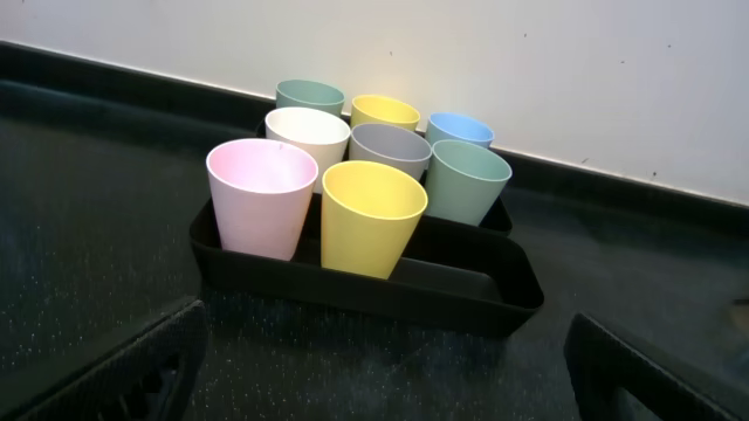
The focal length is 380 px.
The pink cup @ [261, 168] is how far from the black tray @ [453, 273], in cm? 19.4
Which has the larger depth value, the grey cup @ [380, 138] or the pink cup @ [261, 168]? grey cup
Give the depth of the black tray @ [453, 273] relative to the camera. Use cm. 35.1
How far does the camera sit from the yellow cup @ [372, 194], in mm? 300
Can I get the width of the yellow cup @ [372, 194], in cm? 6.4
